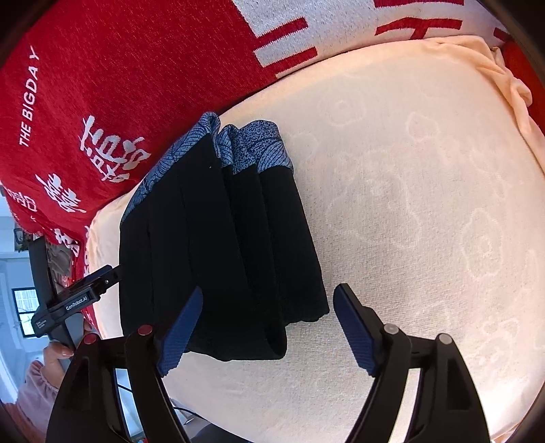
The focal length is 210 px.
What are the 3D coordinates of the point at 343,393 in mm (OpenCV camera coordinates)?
(64, 138, 129)

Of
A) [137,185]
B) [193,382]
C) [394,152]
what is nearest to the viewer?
[394,152]

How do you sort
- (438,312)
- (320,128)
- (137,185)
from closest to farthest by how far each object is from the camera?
(438,312), (320,128), (137,185)

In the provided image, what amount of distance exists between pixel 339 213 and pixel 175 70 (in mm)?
201

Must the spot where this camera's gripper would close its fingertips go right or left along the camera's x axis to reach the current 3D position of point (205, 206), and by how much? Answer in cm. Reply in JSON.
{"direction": "left", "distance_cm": 4.4}

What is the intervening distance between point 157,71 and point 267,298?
221 millimetres

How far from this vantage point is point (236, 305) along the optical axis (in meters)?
0.120

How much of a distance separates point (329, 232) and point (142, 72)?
23.3 cm

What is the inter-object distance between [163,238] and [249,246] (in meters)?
0.083

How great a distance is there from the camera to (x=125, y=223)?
22.4cm

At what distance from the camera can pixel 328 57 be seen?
14.6 cm

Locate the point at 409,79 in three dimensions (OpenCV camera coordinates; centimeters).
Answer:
(12.8, -13.7, 11.8)

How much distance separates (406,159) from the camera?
0.125 m

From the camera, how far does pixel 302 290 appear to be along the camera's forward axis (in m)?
0.128

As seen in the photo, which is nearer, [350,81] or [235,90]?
[350,81]

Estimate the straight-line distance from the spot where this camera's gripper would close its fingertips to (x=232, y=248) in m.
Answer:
0.034

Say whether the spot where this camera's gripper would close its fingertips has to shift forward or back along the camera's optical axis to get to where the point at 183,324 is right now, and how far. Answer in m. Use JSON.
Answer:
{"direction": "back", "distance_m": 0.044}

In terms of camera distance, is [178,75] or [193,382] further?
[193,382]

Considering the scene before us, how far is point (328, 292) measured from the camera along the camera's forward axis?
0.149 metres

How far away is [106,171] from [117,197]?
0.470ft

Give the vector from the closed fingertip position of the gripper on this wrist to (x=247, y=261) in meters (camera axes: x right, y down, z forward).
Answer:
(-0.014, -0.017, 0.001)

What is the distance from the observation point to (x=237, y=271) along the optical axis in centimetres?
12.3

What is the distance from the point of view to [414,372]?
102 millimetres

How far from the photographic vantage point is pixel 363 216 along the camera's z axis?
0.141 meters

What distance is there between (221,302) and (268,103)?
19.1cm

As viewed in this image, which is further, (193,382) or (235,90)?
(193,382)

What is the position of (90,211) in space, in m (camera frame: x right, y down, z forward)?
(-0.528, -0.056, 0.455)
